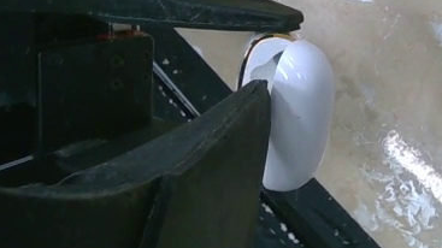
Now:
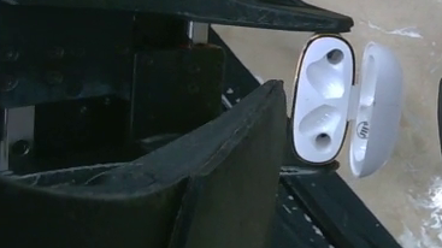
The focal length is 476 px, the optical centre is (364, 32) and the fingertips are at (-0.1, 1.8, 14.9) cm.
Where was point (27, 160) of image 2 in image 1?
out of view
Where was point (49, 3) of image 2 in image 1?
out of view
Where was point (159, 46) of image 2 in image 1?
[71, 38]
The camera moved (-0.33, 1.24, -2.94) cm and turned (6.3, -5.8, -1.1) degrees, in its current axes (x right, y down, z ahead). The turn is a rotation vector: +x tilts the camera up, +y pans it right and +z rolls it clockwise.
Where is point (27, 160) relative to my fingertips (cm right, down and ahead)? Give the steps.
Match in image 1: out of view, so can't triangulate
Depth by eye ≈ 18.0 cm
Right of the camera ≈ -13.0 cm
Down from the camera ≈ 4.9 cm
From the fingertips = (right, down, depth) − fingertips = (-13.0, 4.9, 18.0) − (-0.1, 1.8, 14.9) = (-12.9, 3.1, 3.1) cm
Between the fingers? no
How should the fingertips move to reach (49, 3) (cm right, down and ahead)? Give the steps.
Match in image 1: out of view, so can't triangulate
Depth by eye ≈ 16.1 cm
Right of the camera = (x − centre x) × depth ÷ focal length = (49 − 364) × 16.1 ÷ 476 = -10.7 cm
Down from the camera = (y − centre y) × depth ÷ focal length = (3 − 32) × 16.1 ÷ 476 = -1.0 cm
From the fingertips = (right, down, depth) − fingertips = (-10.7, -1.0, 16.1) − (-0.1, 1.8, 14.9) = (-10.6, -2.8, 1.2) cm
Between the fingers? no
